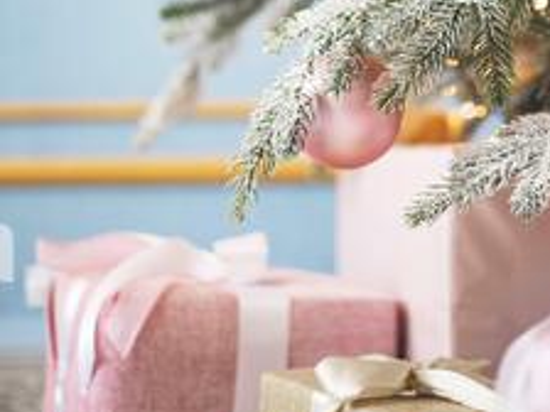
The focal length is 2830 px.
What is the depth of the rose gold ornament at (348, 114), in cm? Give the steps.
Edge pixels: (305, 137), (382, 76)
True size ≈ 7.6 cm
Size in pixels = √((382 - 305)² + (137 - 76)²) = 98 px
Distance = focal length · true size / size in pixels = 2830 · 7.6 / 98 = 219.5 cm
